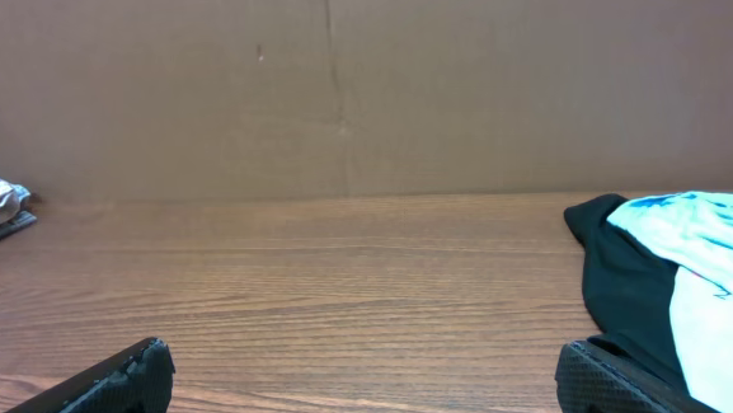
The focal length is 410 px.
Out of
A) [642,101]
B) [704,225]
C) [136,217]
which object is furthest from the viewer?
[136,217]

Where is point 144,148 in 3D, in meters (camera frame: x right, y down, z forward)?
(-0.358, -0.094, 0.658)

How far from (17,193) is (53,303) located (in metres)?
0.29

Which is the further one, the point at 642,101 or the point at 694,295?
the point at 642,101

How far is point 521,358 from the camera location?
329mm

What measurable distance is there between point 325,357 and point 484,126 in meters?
0.39

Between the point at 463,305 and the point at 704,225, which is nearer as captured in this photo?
the point at 463,305

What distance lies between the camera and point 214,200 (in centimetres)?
69.0

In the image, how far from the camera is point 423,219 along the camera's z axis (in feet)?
1.85

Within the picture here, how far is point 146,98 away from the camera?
61.6 centimetres

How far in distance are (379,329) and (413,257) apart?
0.419 feet

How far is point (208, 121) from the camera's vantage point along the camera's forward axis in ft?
2.04

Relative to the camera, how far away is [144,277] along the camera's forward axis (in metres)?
0.49

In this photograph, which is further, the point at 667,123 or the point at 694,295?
the point at 667,123

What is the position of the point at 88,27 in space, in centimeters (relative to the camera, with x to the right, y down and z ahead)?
(-39.2, -25.3, 57.4)

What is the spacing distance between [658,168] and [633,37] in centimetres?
19.0

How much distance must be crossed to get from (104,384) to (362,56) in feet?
1.75

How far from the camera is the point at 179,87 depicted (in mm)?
601

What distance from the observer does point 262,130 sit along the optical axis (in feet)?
2.03

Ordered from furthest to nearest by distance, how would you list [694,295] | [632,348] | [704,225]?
1. [704,225]
2. [694,295]
3. [632,348]

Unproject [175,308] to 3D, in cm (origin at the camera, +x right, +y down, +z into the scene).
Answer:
(-20.0, 10.7, 42.9)

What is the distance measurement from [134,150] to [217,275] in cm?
32.4

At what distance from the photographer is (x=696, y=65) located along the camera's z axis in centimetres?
51.4
